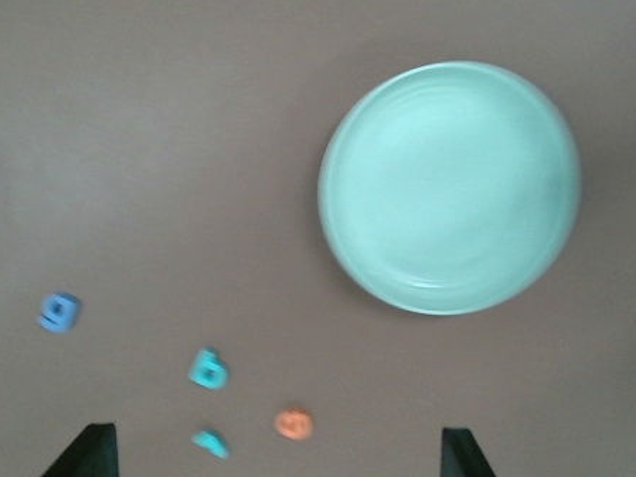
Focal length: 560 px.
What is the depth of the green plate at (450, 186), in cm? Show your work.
Physical span ≈ 20.7 cm
Edge pixels: (323, 231), (574, 147)
Span in the image = √((574 - 323)² + (231 - 147)²) = 265 px
Distance from the camera = focal length × physical span / span in the image = 560 × 20.7 / 265 = 43.7 cm
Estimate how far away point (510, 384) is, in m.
0.493
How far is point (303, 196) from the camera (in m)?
0.459
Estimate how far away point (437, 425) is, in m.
0.501
